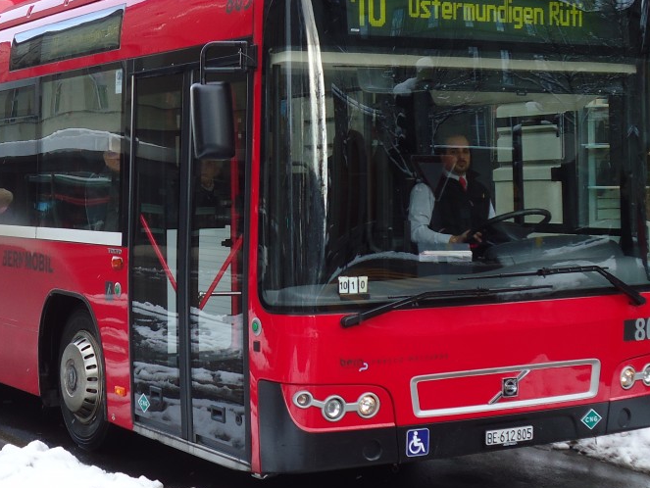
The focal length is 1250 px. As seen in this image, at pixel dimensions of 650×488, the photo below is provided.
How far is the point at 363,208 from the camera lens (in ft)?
18.7

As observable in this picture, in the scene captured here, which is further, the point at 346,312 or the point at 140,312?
the point at 140,312

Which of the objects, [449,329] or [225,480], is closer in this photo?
[449,329]

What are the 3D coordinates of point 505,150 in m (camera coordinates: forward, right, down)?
(6.16, 0.87, -0.46)

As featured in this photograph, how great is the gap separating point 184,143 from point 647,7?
252cm

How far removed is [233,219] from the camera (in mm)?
5933

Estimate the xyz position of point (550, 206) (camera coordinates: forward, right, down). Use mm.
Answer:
(6261, 1105, -187)

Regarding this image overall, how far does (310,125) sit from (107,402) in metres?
2.48

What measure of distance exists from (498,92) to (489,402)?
4.89 feet

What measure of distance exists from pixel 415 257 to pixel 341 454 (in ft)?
3.15

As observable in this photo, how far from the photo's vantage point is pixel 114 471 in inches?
281

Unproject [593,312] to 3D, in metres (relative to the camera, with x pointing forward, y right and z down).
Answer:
(6.34, 1.33, 0.34)

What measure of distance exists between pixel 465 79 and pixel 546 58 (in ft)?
1.67

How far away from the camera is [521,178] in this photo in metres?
6.18

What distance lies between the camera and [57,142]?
778 centimetres

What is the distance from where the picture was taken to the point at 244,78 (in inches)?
230

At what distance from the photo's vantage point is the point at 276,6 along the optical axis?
5.68 m

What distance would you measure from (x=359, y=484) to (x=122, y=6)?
3.05 meters

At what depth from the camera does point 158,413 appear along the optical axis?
6653 mm

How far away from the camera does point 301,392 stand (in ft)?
18.6

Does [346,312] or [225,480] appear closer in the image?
[346,312]
